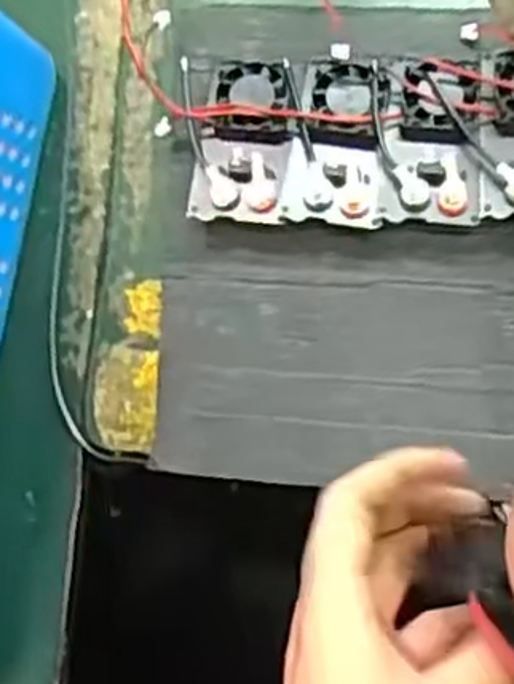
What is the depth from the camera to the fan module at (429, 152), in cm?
55.2
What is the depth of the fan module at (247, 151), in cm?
56.8
